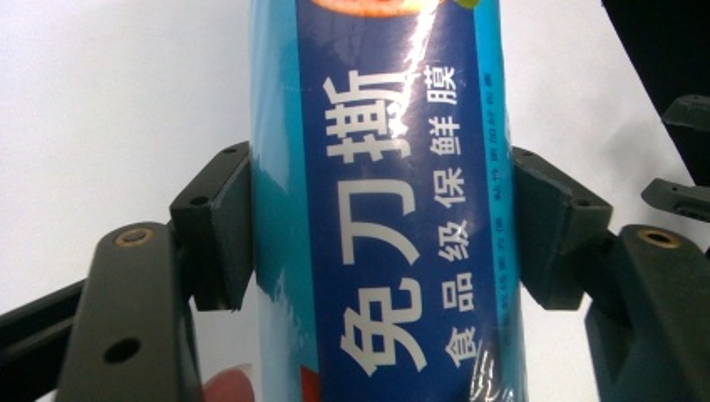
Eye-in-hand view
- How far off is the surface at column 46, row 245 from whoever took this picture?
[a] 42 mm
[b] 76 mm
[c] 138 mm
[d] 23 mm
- c
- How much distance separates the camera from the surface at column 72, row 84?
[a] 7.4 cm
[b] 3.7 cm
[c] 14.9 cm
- c
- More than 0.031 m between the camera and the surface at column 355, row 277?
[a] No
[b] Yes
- b
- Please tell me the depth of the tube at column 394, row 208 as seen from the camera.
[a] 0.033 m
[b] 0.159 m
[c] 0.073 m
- c
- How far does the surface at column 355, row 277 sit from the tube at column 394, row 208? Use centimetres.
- 1.6 cm
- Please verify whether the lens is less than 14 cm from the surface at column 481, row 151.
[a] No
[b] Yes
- b
